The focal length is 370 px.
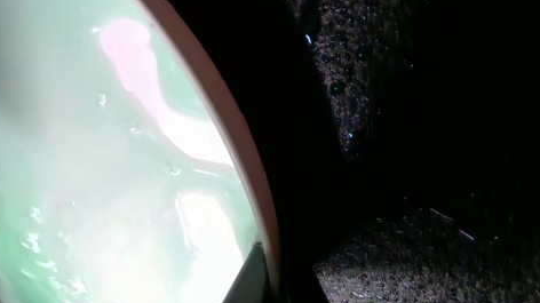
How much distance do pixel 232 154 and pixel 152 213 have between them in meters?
0.045

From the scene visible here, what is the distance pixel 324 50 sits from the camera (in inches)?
2.98

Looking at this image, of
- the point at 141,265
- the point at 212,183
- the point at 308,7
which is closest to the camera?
the point at 308,7

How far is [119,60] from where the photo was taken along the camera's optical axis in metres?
0.093

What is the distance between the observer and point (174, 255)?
0.377 ft

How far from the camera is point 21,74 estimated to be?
11.1 centimetres

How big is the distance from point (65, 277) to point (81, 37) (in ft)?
0.320

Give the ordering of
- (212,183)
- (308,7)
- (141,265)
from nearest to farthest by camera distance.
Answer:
(308,7) → (212,183) → (141,265)

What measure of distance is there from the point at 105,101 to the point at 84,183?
0.034 m

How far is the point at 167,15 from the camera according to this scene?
0.081 metres

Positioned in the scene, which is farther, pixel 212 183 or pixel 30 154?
pixel 30 154

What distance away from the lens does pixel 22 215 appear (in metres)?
0.141

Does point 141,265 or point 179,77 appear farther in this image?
point 141,265

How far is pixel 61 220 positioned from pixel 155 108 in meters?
0.069

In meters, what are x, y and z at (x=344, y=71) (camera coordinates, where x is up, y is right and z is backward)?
(0.017, 0.015, -0.076)

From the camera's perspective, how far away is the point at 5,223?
149mm

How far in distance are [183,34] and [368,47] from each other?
4.0 centimetres

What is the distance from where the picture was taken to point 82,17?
0.091 m

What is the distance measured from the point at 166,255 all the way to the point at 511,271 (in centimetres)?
9.2

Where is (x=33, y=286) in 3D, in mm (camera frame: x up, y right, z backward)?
(-56, -98, -155)

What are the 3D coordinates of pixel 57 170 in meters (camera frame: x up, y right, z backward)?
(-0.006, -0.070, -0.123)

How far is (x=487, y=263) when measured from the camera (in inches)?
3.21

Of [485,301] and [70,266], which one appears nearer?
[485,301]
